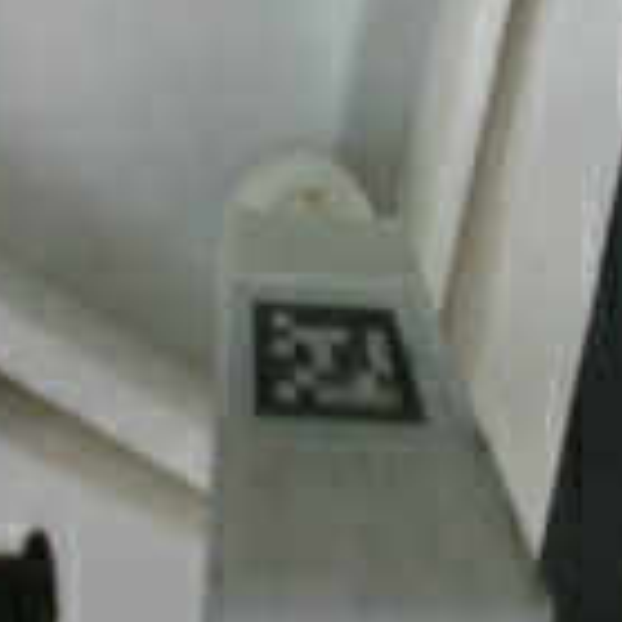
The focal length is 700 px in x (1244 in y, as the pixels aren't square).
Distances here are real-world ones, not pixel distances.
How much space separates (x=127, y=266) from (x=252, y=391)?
0.269 feet

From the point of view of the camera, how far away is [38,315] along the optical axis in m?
0.128

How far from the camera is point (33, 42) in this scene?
0.147 meters

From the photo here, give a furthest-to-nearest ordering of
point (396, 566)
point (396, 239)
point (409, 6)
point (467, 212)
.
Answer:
point (409, 6) > point (467, 212) > point (396, 239) > point (396, 566)

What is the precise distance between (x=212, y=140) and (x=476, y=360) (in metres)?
0.062

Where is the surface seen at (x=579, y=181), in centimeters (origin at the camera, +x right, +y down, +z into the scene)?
(5.2, -1.4, 13.7)

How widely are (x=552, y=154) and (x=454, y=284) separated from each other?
0.077ft

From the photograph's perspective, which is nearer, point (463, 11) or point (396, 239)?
point (396, 239)

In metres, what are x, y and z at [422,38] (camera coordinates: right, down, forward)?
(0.026, -0.035, 0.160)

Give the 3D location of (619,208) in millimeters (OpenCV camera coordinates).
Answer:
(75, -14, 172)

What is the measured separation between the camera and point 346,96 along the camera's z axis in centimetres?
15.8

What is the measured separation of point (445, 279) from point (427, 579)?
0.078 metres

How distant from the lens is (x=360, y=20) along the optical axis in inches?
6.18

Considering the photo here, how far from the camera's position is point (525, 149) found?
5.37 inches

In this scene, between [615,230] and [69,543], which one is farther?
[615,230]

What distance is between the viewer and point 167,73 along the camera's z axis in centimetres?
15.2

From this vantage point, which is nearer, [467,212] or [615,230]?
[467,212]

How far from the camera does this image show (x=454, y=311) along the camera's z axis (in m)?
0.138

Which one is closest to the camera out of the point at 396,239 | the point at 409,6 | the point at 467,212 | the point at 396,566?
the point at 396,566

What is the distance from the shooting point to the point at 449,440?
7.6 cm

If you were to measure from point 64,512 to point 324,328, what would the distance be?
0.205ft

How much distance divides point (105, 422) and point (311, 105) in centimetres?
6.0

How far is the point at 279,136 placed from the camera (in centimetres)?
15.6
